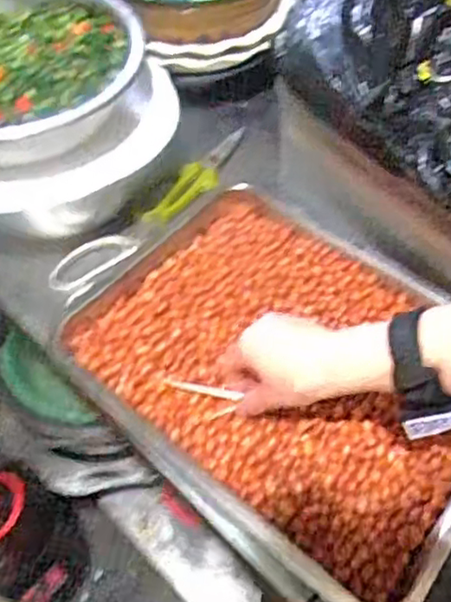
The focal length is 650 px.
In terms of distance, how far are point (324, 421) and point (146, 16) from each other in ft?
1.654

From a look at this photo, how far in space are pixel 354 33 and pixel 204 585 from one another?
970mm

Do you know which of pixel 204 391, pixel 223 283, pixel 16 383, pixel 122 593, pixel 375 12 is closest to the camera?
pixel 375 12

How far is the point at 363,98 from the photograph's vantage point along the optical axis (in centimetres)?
52.5

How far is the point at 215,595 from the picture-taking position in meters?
1.184

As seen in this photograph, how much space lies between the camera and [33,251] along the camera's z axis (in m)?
0.744

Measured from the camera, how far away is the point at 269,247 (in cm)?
71.1

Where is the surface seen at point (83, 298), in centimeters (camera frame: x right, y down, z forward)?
(-14.0, -0.5, 67.2)

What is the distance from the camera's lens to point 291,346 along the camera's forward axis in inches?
20.82

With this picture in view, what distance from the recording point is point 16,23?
0.709 meters

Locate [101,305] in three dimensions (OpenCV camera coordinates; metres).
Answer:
(-0.121, 0.002, 0.666)

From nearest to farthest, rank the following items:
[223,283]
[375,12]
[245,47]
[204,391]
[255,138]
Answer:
[375,12] → [204,391] → [223,283] → [245,47] → [255,138]

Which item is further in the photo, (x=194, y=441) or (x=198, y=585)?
(x=198, y=585)

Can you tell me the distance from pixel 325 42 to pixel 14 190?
0.345m

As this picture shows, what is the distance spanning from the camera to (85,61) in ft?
2.129

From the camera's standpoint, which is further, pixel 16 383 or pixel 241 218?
pixel 16 383

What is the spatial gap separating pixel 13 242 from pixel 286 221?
301 mm

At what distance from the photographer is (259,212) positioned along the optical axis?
73.7cm

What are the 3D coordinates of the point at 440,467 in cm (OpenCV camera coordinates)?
(18.4, 14.0, 56.8)

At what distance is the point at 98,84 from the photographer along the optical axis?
2.092 ft

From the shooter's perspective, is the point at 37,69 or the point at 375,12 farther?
the point at 37,69

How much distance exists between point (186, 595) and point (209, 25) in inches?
36.49
